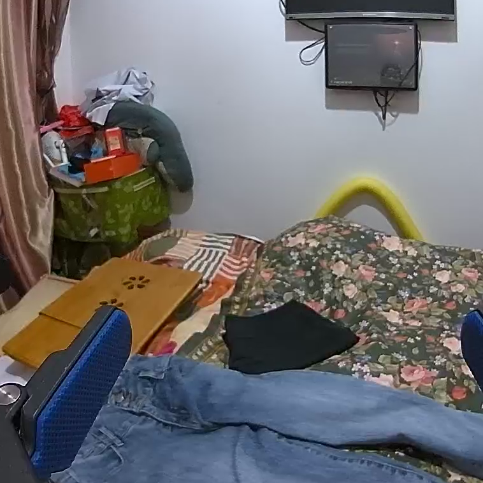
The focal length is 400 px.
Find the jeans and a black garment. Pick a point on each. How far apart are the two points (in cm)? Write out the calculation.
Jeans: pixel (218, 462), depth: about 37.9 cm
Black garment: pixel (290, 336), depth: about 75.5 cm
Gap across the image: about 8.5 cm
Depth gap = 75.5 - 37.9 = 37.6 cm
Straight-line distance = sqrt(gap across the image^2 + depth gap^2) = sqrt(8.5^2 + 37.6^2) = 38.5 cm
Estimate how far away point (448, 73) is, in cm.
152.3
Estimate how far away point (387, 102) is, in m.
1.63
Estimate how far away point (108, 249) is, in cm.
172.6
